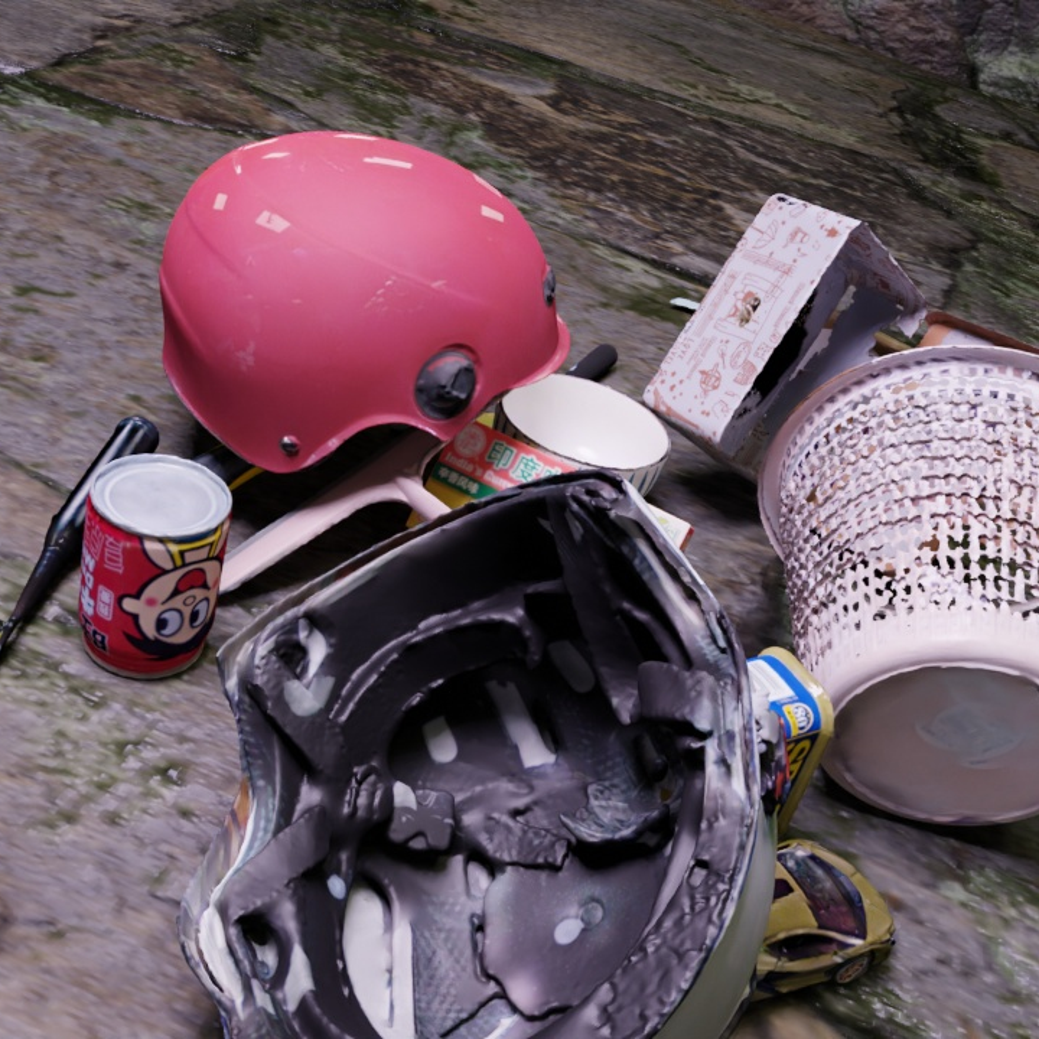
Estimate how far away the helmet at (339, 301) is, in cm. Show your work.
Edge pixels: (163, 335), (569, 335)
Actual size ≈ 23.1 cm
Apparent size = 569 − 163 = 406 px
Focal length ≈ 1320 px
Distance = focal length × actual size ÷ apparent size = 1320 × 23.1 ÷ 406 = 75.1 cm
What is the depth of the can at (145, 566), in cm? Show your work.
Edge pixels: (165, 454), (134, 679)
Actual size ≈ 11.1 cm
Apparent size = √((165 − 134)² + (679 − 454)²) = 227 px
Distance = focal length × actual size ÷ apparent size = 1320 × 11.1 ÷ 227 = 64.5 cm
